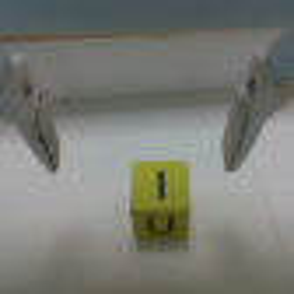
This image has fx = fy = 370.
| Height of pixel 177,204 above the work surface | 3.6 centimetres |
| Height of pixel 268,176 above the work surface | 0.0 centimetres |
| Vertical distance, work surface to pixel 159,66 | 2.9 centimetres |
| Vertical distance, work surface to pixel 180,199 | 3.6 centimetres |
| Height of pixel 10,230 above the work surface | 0.0 centimetres |
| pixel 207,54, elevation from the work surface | 3.7 centimetres |
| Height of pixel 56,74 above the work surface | 2.6 centimetres |
